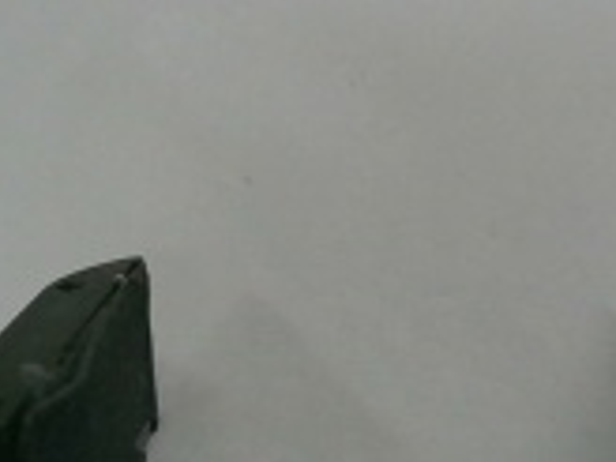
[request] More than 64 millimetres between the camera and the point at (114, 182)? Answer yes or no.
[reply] yes
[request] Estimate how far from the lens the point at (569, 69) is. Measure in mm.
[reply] 143 millimetres
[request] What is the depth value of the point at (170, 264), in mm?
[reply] 126 millimetres
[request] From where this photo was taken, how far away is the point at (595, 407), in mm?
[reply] 111 millimetres
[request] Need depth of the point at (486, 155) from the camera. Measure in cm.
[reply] 13.4 centimetres
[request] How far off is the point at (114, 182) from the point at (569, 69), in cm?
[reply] 8.0 centimetres
